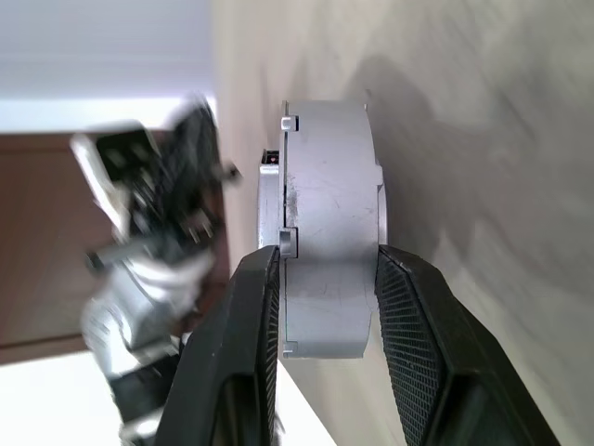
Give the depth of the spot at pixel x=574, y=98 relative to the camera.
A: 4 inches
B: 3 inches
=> B: 3 inches
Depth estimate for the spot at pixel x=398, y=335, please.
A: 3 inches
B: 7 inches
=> A: 3 inches
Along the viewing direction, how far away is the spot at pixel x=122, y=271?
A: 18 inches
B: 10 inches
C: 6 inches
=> B: 10 inches
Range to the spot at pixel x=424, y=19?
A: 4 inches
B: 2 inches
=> A: 4 inches
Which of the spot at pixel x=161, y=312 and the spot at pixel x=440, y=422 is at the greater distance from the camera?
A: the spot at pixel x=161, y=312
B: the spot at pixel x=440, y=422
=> A: the spot at pixel x=161, y=312
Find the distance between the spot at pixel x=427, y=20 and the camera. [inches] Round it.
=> 4 inches
